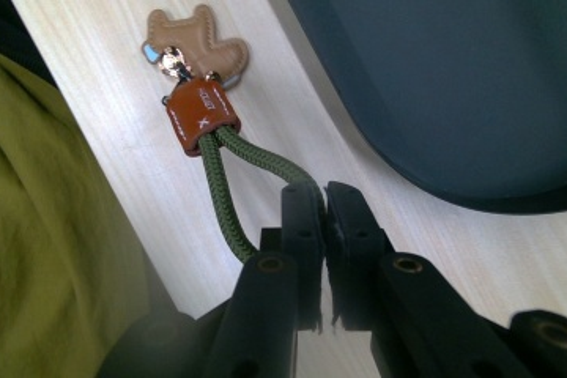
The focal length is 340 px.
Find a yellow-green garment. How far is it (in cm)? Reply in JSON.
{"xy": [51, 285], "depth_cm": 25.7}
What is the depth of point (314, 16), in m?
0.165
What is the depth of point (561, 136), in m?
0.156
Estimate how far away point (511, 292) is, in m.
0.174
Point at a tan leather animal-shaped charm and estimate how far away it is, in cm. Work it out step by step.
Position in the image: (213, 55)
Edges: (148, 24), (248, 57)
Apparent size = sqrt((248 - 148)**2 + (57 - 24)**2) = 105 px
Physical size ~ 5.6 cm
Depth = focal length * physical size / apparent size = 340 * 5.6 / 105 = 18.1 cm
